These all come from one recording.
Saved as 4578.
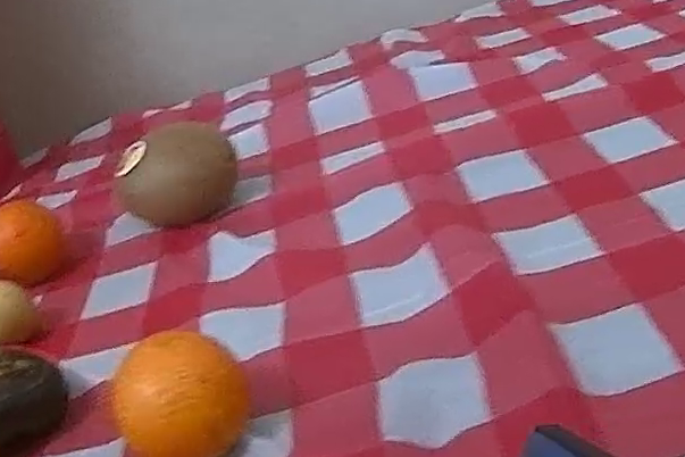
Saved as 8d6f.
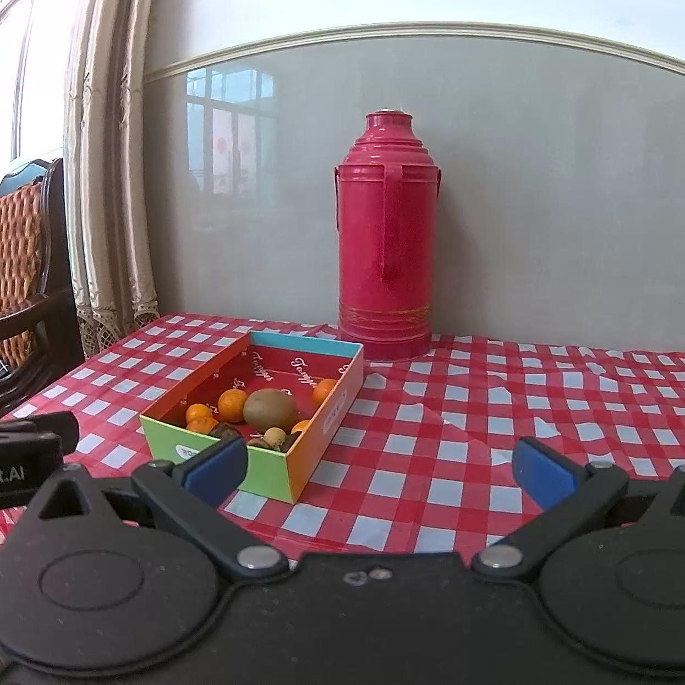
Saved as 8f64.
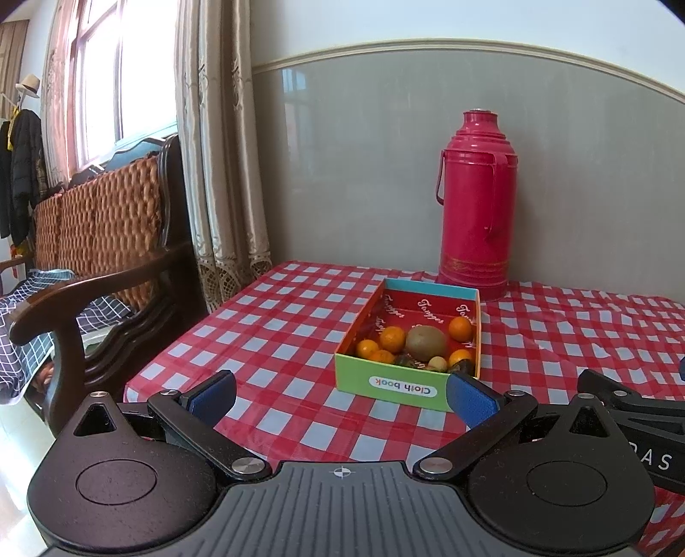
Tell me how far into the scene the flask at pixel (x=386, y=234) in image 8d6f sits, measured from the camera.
The estimated depth of the flask at pixel (x=386, y=234) in image 8d6f from the camera is 51.9 centimeters.
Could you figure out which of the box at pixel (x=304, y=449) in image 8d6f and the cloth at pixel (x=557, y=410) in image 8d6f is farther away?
As for the box at pixel (x=304, y=449) in image 8d6f and the cloth at pixel (x=557, y=410) in image 8d6f, the farther away is the cloth.
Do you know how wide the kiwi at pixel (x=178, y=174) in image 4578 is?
The width across the kiwi at pixel (x=178, y=174) in image 4578 works out to 5.5 centimeters.
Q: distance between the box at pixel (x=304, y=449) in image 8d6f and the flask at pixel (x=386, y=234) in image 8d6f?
In the real scene, the box at pixel (x=304, y=449) in image 8d6f and the flask at pixel (x=386, y=234) in image 8d6f are separated by 30.0 centimeters, point to point.
